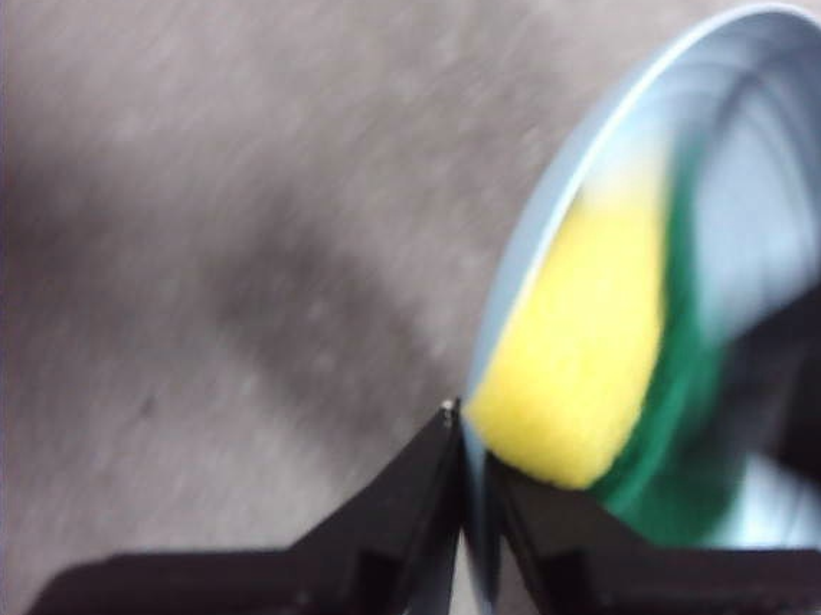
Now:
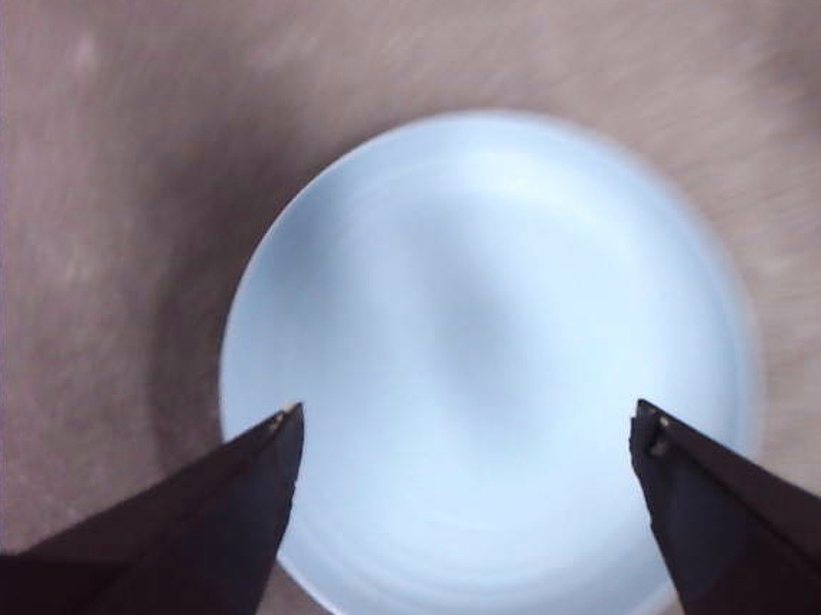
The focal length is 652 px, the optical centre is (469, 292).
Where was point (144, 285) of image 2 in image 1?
out of view
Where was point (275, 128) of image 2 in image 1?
out of view
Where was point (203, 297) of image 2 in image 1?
out of view
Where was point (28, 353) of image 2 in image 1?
out of view
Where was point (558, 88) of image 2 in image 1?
[218, 74]
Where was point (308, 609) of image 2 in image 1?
out of view
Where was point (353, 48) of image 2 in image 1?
out of view
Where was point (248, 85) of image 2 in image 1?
out of view
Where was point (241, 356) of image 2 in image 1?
out of view
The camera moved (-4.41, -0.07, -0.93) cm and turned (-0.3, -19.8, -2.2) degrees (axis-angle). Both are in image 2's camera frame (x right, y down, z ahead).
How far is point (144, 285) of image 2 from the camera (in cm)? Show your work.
Same point in image 1: out of view, so can't triangulate
Estimated depth ≈ 24.9 cm
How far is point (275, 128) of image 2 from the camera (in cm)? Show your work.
Same point in image 1: out of view, so can't triangulate
Estimated depth ≈ 27.6 cm
